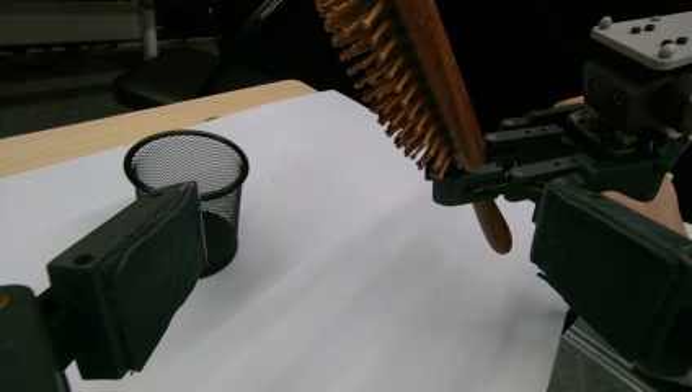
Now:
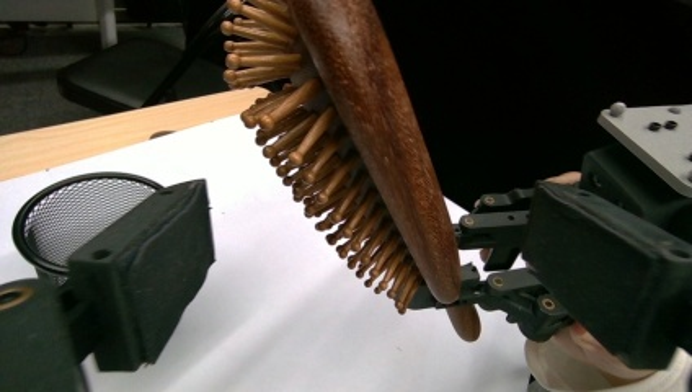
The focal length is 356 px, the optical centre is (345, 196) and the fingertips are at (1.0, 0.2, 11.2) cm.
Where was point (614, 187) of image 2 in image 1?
[608, 84]
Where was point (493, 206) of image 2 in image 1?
[512, 126]
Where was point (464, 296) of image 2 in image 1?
[491, 186]
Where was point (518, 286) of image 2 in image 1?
[535, 173]
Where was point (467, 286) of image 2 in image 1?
[493, 179]
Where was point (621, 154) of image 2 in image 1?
[611, 58]
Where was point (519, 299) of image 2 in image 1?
[537, 184]
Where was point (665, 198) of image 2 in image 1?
[648, 81]
